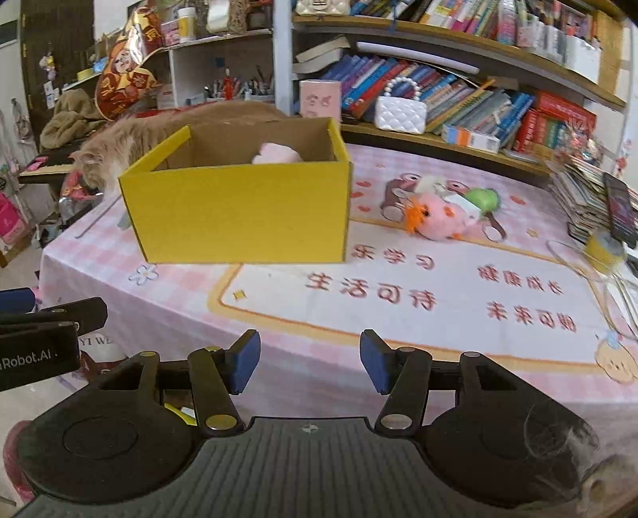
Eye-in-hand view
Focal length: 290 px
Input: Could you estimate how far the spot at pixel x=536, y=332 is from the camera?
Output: Roughly 9.7 inches.
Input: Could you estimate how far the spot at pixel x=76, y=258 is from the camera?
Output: Roughly 13.4 inches.
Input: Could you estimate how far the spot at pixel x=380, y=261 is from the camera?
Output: Roughly 13.2 inches.
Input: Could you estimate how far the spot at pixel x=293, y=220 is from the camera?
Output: Roughly 11.6 inches.
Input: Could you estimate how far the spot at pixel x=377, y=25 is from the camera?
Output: Roughly 20.4 inches.
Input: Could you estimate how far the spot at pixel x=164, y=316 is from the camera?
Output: Roughly 11.2 inches.
